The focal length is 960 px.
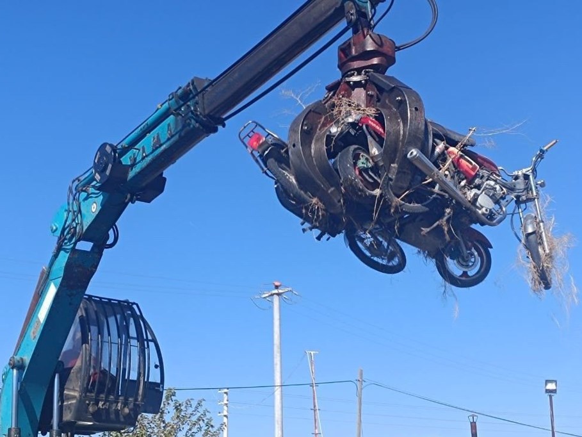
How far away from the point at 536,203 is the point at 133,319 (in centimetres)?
505

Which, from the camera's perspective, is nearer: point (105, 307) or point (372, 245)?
point (372, 245)

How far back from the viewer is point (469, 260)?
30.9ft

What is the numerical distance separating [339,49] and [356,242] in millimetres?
1899

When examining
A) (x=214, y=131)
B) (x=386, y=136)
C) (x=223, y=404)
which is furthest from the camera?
(x=223, y=404)

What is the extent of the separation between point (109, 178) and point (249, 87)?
2.04 m

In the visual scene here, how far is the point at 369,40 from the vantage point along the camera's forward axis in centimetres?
909

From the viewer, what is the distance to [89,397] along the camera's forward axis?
1068 centimetres

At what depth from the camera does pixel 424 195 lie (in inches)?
345

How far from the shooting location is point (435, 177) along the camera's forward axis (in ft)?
27.7

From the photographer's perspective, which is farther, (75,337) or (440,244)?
(75,337)

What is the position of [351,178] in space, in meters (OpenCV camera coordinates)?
(0.54, -0.36, 8.67)

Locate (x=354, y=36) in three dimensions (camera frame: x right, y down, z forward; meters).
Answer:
(0.61, -1.73, 9.18)

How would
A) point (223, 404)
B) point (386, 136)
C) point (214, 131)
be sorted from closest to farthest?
point (386, 136) < point (214, 131) < point (223, 404)

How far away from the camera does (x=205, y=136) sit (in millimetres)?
10420

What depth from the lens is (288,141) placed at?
361 inches

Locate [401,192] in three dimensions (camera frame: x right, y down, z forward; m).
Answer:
(0.99, -0.23, 8.57)

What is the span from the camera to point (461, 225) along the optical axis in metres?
8.98

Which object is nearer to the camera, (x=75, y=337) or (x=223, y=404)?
(x=75, y=337)

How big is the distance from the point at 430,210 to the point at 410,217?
202 mm

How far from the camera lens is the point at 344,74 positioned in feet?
30.5

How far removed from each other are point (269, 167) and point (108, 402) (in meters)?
3.37

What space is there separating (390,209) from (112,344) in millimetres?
4006
